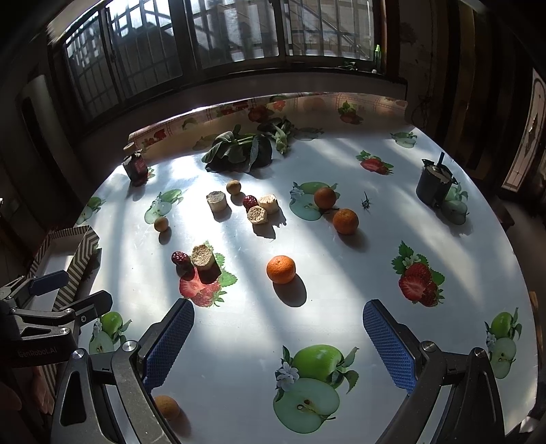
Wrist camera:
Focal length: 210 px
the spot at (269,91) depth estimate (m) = 1.020
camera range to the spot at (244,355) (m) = 0.185
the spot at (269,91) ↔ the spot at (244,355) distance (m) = 1.310
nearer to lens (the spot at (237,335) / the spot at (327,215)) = spot at (237,335)
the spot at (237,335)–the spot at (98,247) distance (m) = 0.335
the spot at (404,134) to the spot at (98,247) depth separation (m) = 0.140
